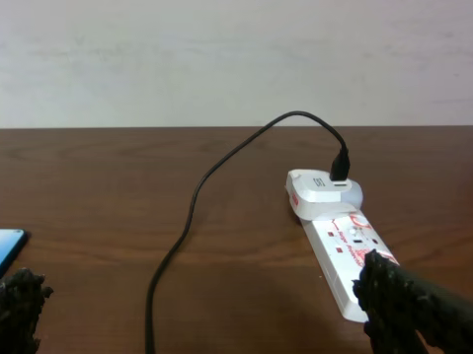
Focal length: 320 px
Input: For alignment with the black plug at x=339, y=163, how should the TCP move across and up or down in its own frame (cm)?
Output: right 15.3 cm and down 5.3 cm
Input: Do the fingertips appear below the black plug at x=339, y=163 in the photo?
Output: yes
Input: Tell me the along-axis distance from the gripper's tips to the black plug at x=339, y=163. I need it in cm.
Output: 23.5 cm
